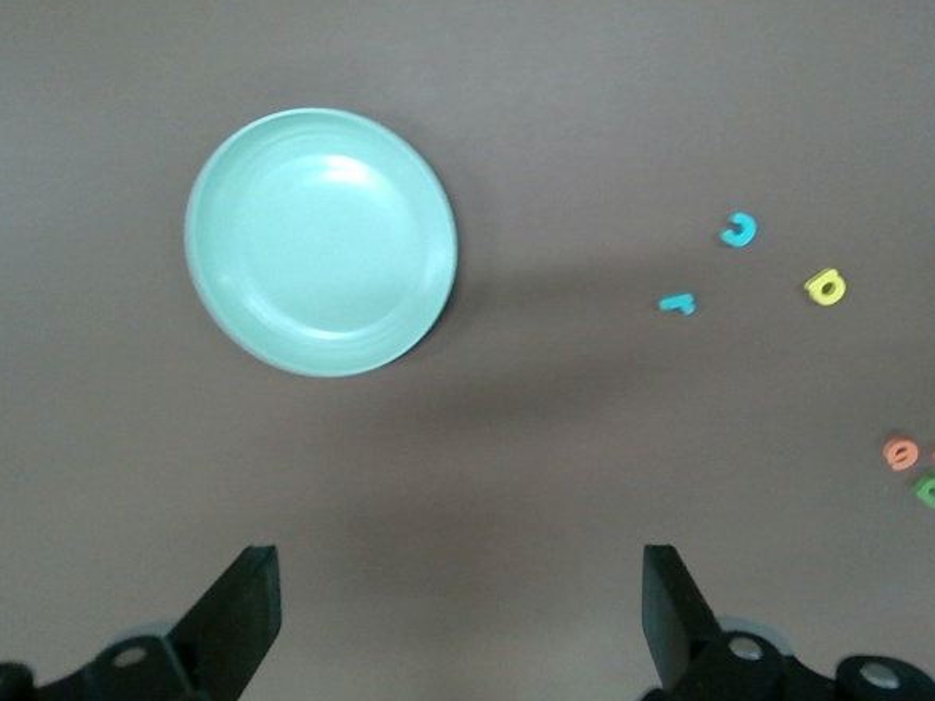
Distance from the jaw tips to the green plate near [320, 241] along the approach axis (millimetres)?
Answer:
316 mm.
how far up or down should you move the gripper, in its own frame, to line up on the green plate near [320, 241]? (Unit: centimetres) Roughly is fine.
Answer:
10 cm up.
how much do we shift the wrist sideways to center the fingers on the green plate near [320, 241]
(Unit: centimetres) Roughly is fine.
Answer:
13 cm left.
